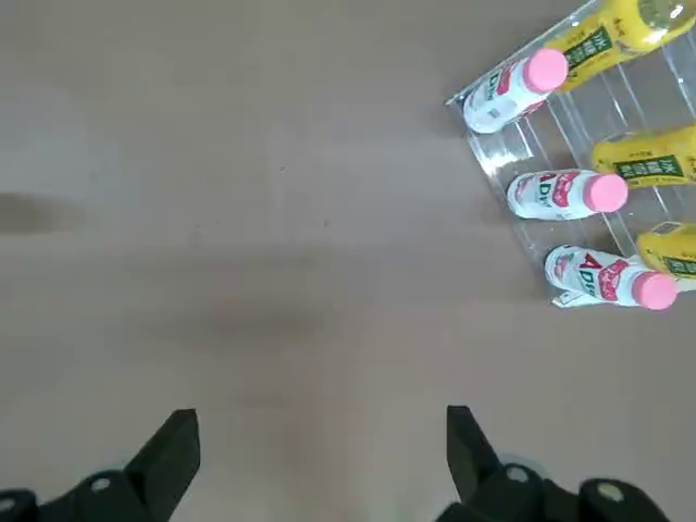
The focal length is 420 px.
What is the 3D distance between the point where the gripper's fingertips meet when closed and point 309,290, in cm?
49.4

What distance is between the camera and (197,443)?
14.4 centimetres

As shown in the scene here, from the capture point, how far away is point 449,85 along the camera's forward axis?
606mm

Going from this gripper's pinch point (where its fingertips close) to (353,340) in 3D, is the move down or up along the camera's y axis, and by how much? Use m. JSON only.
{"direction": "down", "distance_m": 0.067}

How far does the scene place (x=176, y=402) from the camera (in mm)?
667

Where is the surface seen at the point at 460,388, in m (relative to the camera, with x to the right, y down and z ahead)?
(0.178, 0.202, 0.674)

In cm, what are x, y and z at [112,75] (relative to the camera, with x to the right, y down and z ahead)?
(-33.7, -26.7, 59.5)

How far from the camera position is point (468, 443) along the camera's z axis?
0.370 ft

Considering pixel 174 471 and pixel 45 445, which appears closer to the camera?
pixel 174 471

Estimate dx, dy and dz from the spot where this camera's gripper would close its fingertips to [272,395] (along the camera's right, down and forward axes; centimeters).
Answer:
(-11.4, 15.6, 51.4)

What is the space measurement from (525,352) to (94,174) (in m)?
0.712

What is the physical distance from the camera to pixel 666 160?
0.412 m

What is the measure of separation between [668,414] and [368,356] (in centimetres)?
50.4

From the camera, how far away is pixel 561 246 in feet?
2.089

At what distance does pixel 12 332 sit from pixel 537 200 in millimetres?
790

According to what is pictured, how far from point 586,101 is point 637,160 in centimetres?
15.4

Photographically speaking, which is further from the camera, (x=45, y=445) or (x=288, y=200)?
(x=45, y=445)

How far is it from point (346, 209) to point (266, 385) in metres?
0.304

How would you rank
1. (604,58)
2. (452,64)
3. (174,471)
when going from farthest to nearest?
1. (452,64)
2. (604,58)
3. (174,471)

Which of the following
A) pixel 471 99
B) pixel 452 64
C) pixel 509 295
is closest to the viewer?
pixel 471 99

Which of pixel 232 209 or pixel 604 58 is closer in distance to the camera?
pixel 604 58

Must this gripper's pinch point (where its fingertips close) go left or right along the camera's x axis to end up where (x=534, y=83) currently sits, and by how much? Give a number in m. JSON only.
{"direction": "right", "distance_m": 0.194}

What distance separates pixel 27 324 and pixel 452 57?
75.5 cm

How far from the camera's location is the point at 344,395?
67.2cm

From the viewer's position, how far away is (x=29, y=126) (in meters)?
0.602

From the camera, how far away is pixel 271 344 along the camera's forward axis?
0.657m

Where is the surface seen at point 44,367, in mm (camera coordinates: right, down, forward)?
(-478, 163, 654)
